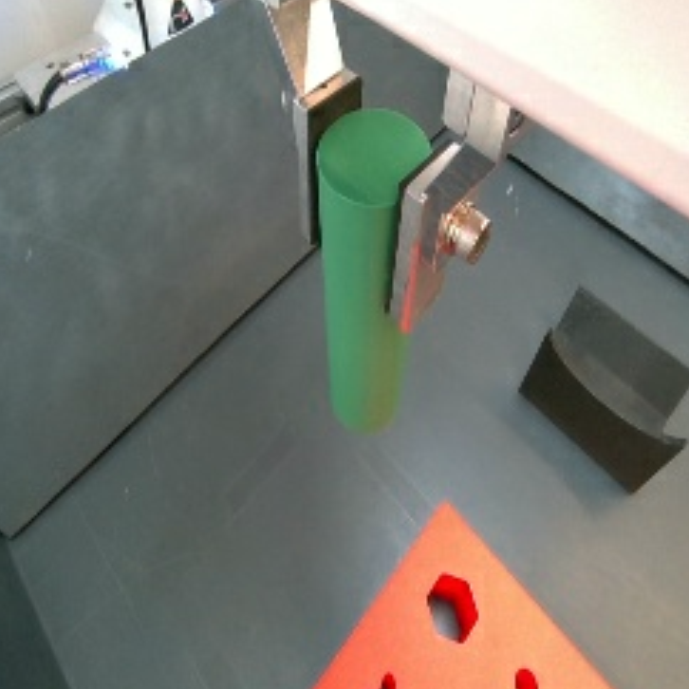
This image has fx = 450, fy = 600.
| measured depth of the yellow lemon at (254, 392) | no yellow lemon in view |
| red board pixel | (465, 642) |
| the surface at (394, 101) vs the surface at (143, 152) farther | the surface at (394, 101) |
